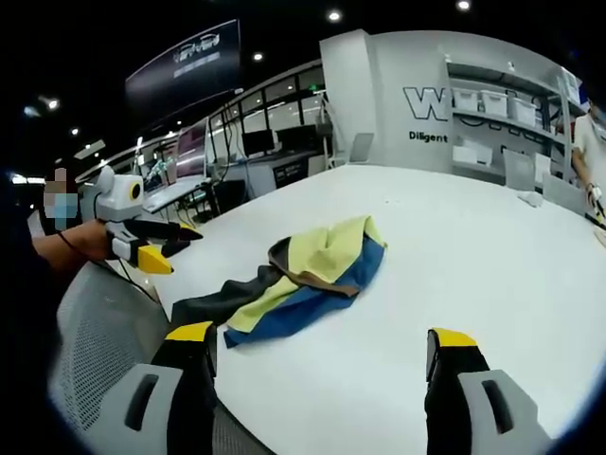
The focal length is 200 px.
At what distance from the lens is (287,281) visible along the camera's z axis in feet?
0.91

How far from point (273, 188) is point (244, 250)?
6.498 feet

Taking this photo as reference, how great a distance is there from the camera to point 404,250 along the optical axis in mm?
344

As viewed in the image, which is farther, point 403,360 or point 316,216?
point 316,216

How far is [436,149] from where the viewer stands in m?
2.04

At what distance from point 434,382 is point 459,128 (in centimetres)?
277.6

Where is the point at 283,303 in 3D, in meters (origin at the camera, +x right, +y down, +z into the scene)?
(-0.037, 0.081, 0.231)

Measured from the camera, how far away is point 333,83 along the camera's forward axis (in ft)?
6.96

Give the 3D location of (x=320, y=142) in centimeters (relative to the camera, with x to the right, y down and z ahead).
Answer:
(8.6, -133.3, 261.4)

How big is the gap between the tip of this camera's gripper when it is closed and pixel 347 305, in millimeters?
134

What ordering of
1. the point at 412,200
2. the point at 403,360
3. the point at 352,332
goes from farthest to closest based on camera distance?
the point at 412,200 > the point at 352,332 > the point at 403,360

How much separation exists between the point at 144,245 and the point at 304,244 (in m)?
0.26

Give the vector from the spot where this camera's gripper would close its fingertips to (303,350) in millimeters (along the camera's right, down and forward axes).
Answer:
(-24, 75, 76)

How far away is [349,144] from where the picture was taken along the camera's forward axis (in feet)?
7.96

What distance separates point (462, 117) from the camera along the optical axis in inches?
62.16

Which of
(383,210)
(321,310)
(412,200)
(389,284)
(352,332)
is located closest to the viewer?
(352,332)

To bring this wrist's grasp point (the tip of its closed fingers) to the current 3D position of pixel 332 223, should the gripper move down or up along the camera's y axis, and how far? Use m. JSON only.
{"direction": "up", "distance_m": 0.089}

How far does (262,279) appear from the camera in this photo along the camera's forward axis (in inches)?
12.16

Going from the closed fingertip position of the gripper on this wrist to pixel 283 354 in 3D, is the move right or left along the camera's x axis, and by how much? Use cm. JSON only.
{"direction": "left", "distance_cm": 4.7}

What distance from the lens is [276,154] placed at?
2.60 meters

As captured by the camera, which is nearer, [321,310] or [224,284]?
[321,310]

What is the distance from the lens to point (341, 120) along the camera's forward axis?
7.642ft

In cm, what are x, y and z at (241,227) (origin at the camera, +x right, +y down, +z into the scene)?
(-20.2, -2.5, 53.3)

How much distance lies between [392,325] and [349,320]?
5.4 centimetres

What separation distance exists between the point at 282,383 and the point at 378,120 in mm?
2714

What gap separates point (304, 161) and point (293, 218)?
2118mm
